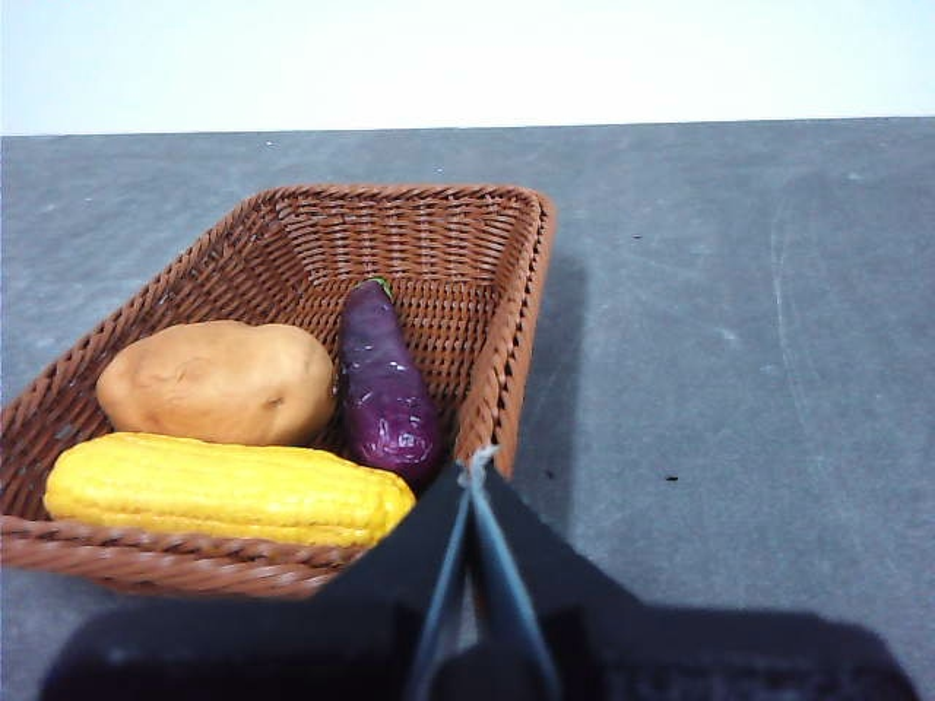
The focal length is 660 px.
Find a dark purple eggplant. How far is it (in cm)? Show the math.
Location: (387, 396)
Edges: (341, 407), (421, 373)
Span in the image = sqrt((421 - 341)^2 + (407 - 373)^2) = 87 px
True span ≈ 3.5 cm
Depth = focal length * true span / span in the image = 660 * 3.5 / 87 = 26.6 cm
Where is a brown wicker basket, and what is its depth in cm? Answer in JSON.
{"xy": [440, 249], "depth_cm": 41.1}
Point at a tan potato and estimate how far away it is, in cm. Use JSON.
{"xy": [215, 380], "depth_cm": 24.9}
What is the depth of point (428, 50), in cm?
68.1
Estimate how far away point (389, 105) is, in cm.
71.6
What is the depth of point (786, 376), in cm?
34.1
